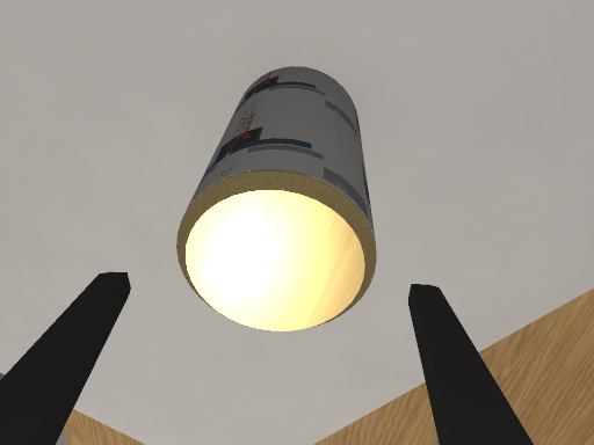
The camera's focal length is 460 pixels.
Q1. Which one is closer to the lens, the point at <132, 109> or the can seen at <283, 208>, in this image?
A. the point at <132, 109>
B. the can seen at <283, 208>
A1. B

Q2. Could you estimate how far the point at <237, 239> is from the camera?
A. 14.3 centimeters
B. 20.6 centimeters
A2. A

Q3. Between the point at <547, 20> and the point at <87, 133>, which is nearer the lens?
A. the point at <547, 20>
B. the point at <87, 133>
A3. A

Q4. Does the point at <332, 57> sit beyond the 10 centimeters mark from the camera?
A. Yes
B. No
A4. A

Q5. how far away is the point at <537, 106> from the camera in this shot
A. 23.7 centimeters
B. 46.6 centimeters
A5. A

